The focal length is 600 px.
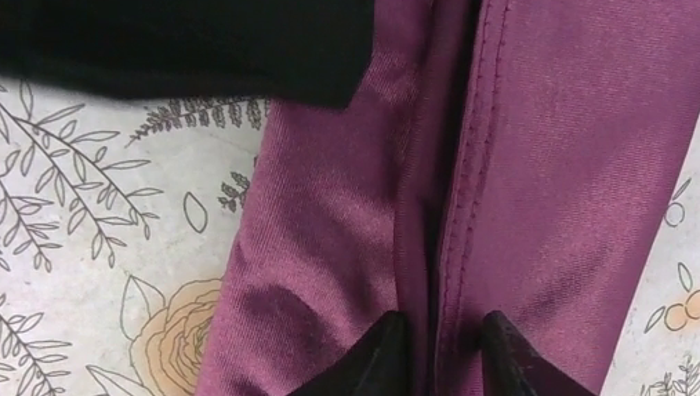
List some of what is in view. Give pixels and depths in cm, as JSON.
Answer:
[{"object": "napkin", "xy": [575, 120], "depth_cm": 13.9}]

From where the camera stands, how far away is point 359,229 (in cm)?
14.0

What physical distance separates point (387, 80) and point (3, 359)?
107 mm

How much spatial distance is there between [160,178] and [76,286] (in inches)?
1.23

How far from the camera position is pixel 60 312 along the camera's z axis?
0.144 metres

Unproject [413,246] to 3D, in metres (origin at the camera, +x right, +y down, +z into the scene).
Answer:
(0.015, 0.011, 0.137)

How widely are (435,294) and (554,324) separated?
3.8 cm

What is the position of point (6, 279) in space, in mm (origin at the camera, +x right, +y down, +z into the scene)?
(-74, 18, 141)

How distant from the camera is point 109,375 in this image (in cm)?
14.9

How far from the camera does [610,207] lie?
0.145m

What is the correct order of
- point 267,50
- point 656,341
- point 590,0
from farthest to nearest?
point 656,341 > point 590,0 > point 267,50

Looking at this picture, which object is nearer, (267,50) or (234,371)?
(267,50)

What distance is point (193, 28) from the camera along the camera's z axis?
0.077 meters

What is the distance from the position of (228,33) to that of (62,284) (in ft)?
0.288

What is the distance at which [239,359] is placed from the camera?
0.143 m

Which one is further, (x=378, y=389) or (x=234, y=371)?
(x=234, y=371)

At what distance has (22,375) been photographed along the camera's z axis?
5.78 inches

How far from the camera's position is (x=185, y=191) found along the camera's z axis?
0.463 feet
